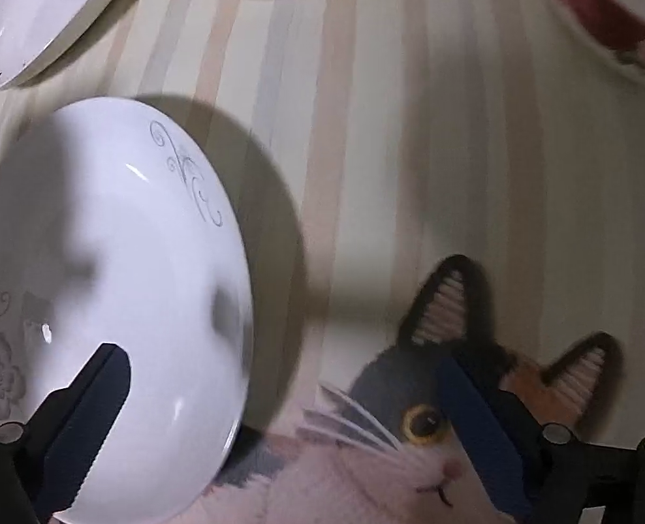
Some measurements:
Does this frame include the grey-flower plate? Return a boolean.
true

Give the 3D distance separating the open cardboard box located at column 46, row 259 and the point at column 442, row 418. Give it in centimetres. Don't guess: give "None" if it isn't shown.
None

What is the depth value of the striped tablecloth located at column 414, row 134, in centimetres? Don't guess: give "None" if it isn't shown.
15.8

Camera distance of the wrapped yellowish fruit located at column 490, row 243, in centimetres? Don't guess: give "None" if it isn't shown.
None

